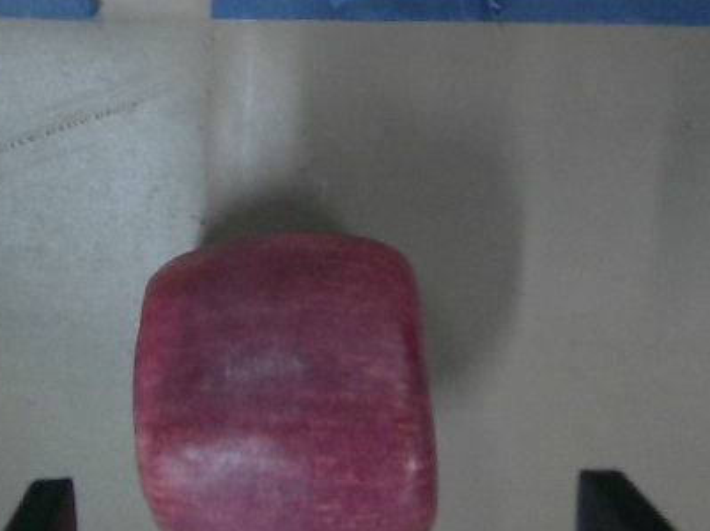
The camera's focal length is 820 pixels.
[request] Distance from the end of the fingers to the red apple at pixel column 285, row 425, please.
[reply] 14 mm.
